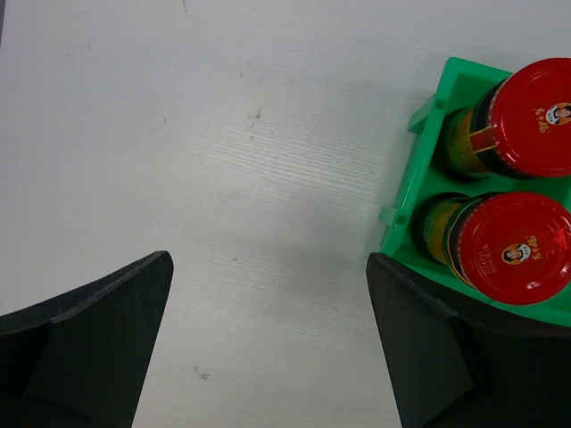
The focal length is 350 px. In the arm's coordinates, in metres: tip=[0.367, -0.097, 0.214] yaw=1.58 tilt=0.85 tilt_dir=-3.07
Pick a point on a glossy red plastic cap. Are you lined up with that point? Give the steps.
Glossy red plastic cap: pixel (530, 107)
Where the gripper would land, going straight down: (289, 229)
Error right in the image ~ 0.140 m
Error up in the image ~ 0.079 m
Image right, in the arm's axes = (cos(yaw), sin(yaw)) = (cos(1.58), sin(1.58)) = (-0.009, 1.000)
Image up, in the arm's axes = (-sin(yaw), cos(yaw)) = (-1.000, -0.009)
Move = error right * image right + error up * image up = 0.140 * (-0.009, 1.000) + 0.079 * (-1.000, -0.009) = (-0.080, 0.139) m
Target = tip + move = (0.367, -0.097) + (-0.080, 0.139) = (0.287, 0.042) m
Length of the move = sqrt((-0.080)**2 + 0.139**2) = 0.160 m
Lined up (within 0.02 m)? 0.160 >= 0.02, so no
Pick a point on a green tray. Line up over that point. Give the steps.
Green tray: pixel (465, 79)
Where the gripper would land, going straight down: (289, 229)
Error right in the image ~ 0.131 m
Error up in the image ~ 0.117 m
Image right, in the arm's axes = (cos(yaw), sin(yaw)) = (cos(1.58), sin(1.58)) = (-0.009, 1.000)
Image up, in the arm's axes = (-sin(yaw), cos(yaw)) = (-1.000, -0.009)
Move = error right * image right + error up * image up = 0.131 * (-0.009, 1.000) + 0.117 * (-1.000, -0.009) = (-0.118, 0.130) m
Target = tip + move = (0.367, -0.097) + (-0.118, 0.130) = (0.249, 0.033) m
Length of the move = sqrt((-0.118)**2 + 0.130**2) = 0.176 m
Lined up already (within 0.02 m)? 0.176 >= 0.02, so no
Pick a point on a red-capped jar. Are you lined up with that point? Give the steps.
Red-capped jar: pixel (504, 242)
Where the gripper would land, going straight down: (289, 229)
Error right in the image ~ 0.128 m
Error up in the image ~ 0.003 m
Image right, in the arm's axes = (cos(yaw), sin(yaw)) = (cos(1.58), sin(1.58)) = (-0.009, 1.000)
Image up, in the arm's axes = (-sin(yaw), cos(yaw)) = (-1.000, -0.009)
Move = error right * image right + error up * image up = 0.128 * (-0.009, 1.000) + 0.003 * (-1.000, -0.009) = (-0.004, 0.128) m
Target = tip + move = (0.367, -0.097) + (-0.004, 0.128) = (0.363, 0.031) m
Length of the move = sqrt((-0.004)**2 + 0.128**2) = 0.128 m
Lined up (within 0.02 m)? 0.128 >= 0.02, so no
